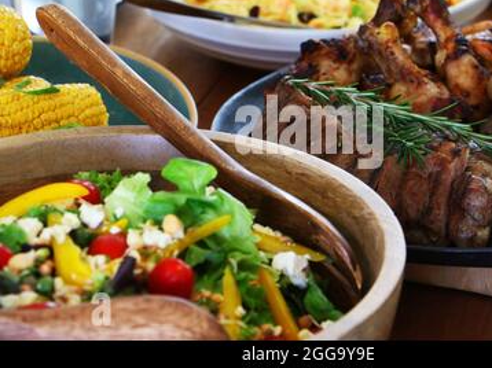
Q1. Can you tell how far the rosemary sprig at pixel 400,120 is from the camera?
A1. 127.0cm

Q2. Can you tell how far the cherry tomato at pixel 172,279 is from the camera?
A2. 101.8cm

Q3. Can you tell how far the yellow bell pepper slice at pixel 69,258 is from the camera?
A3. 103.1cm

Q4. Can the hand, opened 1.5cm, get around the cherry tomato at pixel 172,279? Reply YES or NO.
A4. NO

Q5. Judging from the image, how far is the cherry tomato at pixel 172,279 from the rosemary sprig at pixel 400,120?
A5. 31.2cm

